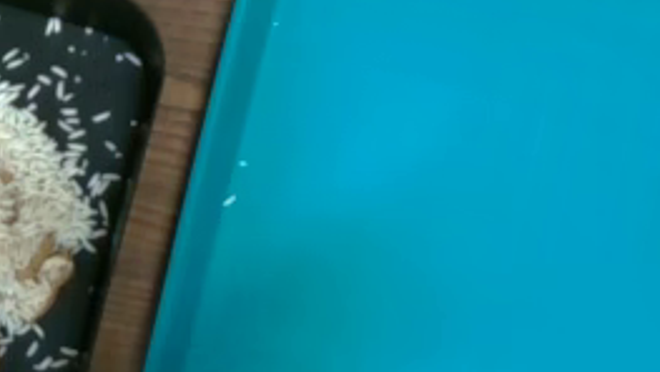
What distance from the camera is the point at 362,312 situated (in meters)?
0.322

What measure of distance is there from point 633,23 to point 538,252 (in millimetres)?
101

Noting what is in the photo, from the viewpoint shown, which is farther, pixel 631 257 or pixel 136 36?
pixel 631 257

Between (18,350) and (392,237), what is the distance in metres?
0.148

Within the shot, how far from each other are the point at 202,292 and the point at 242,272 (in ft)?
0.056

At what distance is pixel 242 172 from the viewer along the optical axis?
316mm

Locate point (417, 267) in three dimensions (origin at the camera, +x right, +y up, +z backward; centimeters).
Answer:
(3.5, -3.3, -32.5)

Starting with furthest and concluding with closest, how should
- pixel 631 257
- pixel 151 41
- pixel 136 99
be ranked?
pixel 631 257 > pixel 136 99 > pixel 151 41

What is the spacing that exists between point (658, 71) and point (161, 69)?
0.199 meters

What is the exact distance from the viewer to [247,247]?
31.7cm

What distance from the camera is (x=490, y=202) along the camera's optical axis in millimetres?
328

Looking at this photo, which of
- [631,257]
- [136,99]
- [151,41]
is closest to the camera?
[151,41]

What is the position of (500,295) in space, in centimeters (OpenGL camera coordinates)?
(7.0, -4.5, -32.9)

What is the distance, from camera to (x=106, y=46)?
0.306 metres

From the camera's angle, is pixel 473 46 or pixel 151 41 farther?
pixel 473 46

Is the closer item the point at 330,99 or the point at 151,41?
the point at 151,41

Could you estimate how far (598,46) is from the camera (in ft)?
1.088

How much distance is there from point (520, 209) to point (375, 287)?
0.220 feet

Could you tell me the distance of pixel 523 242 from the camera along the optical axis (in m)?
0.329

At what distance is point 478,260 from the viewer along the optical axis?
0.327 m

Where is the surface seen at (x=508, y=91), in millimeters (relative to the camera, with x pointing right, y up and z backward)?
(72, 37, -328)

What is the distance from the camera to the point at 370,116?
322 mm
